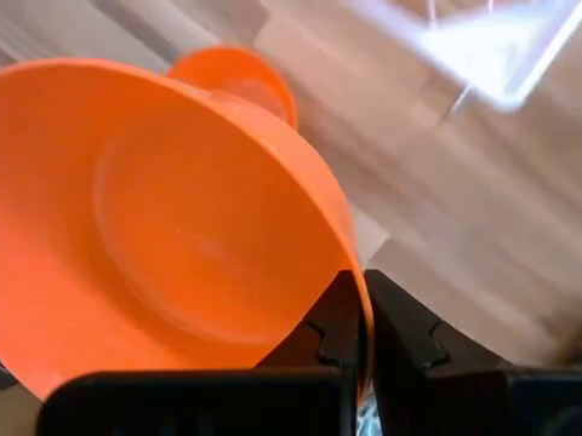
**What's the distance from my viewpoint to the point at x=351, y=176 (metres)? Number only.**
0.343

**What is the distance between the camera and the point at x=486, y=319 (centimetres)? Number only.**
33.4

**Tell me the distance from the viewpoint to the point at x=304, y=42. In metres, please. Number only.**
0.335

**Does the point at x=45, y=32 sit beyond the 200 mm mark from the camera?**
yes

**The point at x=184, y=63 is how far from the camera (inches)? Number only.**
12.2

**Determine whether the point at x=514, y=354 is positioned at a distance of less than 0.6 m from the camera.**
yes

